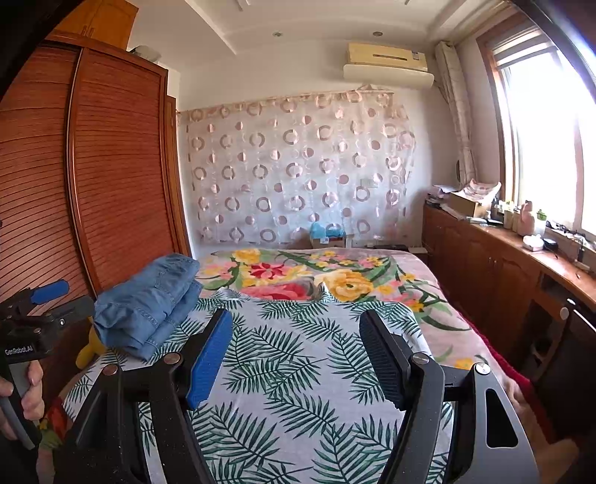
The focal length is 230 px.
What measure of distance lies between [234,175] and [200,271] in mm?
1212

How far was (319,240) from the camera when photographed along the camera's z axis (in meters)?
2.082

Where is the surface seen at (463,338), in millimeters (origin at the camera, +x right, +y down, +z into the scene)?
(628, 317, 652)

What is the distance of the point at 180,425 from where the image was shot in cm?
4.5

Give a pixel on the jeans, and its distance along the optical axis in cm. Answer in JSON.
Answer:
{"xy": [149, 298], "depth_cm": 42.3}

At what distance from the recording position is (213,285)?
113.5 centimetres

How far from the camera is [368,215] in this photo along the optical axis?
82.99 inches

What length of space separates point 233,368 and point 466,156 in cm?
222.0

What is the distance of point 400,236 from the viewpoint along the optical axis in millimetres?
2136

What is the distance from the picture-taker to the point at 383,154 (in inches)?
74.21

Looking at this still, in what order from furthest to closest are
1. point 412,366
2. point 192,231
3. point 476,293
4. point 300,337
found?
point 192,231 → point 476,293 → point 300,337 → point 412,366

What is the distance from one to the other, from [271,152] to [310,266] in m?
1.251

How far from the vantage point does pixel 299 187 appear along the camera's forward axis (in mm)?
2102

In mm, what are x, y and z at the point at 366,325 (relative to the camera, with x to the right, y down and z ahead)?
(33, 34, 101)

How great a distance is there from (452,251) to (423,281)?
2.445ft

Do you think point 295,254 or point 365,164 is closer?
point 295,254

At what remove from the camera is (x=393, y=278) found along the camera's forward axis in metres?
1.159

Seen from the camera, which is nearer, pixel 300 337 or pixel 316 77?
pixel 300 337
